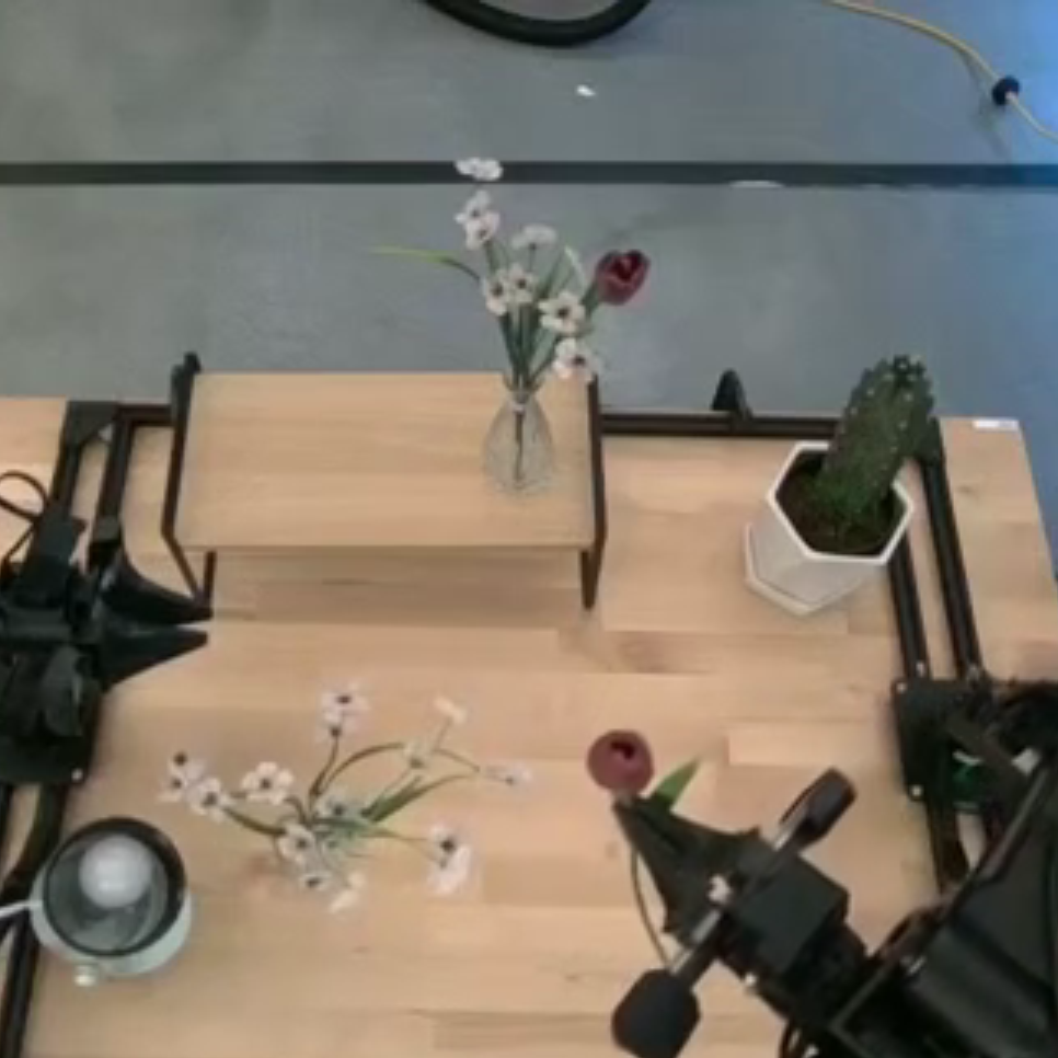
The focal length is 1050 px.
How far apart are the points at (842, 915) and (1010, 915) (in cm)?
7.7
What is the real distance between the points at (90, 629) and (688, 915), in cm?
43.9
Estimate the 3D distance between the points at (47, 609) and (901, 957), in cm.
56.5
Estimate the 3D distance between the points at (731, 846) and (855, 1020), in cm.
10.3
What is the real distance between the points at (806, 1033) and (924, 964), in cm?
8.7
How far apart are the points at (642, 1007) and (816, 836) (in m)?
0.135
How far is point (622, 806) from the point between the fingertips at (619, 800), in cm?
0.8
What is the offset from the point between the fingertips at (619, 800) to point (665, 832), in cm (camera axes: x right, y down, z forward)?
2.5, 1.7, -0.9
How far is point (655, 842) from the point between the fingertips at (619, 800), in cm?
3.3
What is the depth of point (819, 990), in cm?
53.0
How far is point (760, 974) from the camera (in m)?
0.492
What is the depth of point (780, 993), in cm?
48.9
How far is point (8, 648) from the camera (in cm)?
73.3
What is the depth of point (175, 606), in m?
0.774
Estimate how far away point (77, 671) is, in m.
0.676
